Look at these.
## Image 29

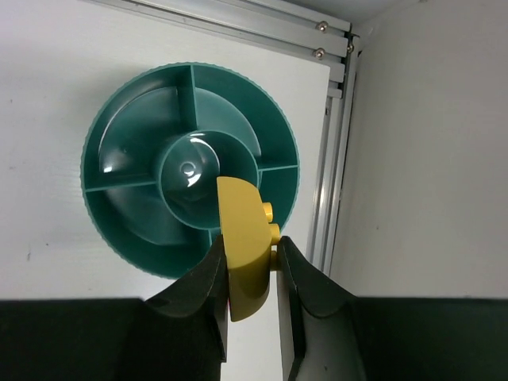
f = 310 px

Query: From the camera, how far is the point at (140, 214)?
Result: About 26.2 cm.
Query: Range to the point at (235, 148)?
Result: About 21.5 cm.
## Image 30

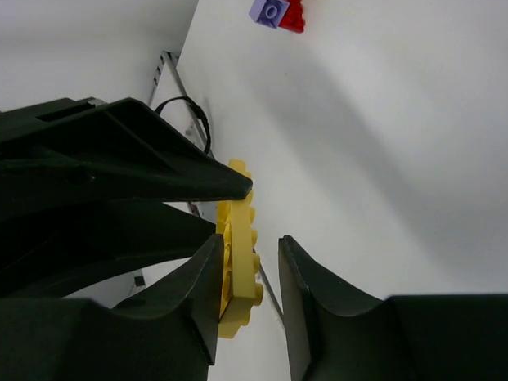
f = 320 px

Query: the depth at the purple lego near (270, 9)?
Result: About 35.7 cm.
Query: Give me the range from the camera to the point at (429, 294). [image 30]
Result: About 27.0 cm.
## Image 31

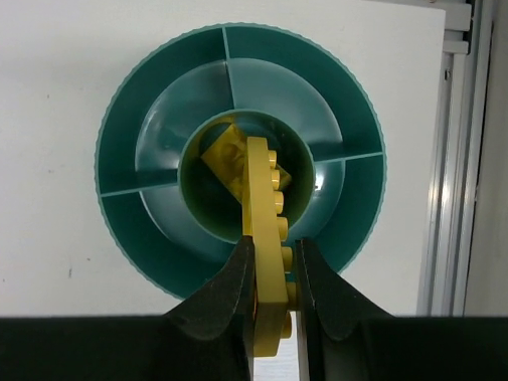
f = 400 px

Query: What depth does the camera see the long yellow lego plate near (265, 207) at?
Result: About 14.4 cm.
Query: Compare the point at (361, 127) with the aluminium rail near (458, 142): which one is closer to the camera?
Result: The point at (361, 127).
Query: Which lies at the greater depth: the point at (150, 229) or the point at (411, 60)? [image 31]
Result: The point at (411, 60).
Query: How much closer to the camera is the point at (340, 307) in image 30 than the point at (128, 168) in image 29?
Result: 18.8 cm.
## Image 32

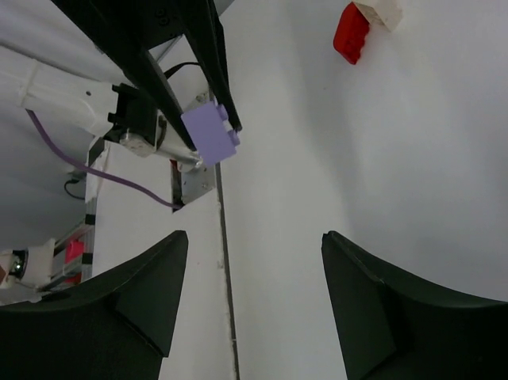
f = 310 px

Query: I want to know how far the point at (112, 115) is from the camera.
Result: About 41.8 cm.
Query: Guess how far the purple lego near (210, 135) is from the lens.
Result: About 17.5 cm.
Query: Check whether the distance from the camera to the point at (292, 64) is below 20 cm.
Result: No.
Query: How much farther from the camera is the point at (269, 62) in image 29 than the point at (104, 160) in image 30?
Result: 17.3 cm.
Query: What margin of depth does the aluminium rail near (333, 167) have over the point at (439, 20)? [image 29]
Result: About 10.2 cm.
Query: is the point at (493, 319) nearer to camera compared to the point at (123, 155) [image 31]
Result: Yes.
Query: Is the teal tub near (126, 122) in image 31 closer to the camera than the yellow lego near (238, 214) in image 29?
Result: No.
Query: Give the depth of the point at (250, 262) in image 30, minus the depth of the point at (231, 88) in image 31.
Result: -12.5 cm.
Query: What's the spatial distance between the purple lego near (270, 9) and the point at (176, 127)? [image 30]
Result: About 36.6 cm.
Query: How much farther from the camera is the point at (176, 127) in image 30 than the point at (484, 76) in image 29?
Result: 42.6 cm.
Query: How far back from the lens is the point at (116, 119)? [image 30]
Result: About 15.2 cm.
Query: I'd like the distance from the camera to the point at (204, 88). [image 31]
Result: About 26.3 cm.
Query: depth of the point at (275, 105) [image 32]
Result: About 44.7 cm.
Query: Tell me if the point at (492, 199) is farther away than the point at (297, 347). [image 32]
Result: No.
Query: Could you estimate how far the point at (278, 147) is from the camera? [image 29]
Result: About 25.6 cm.
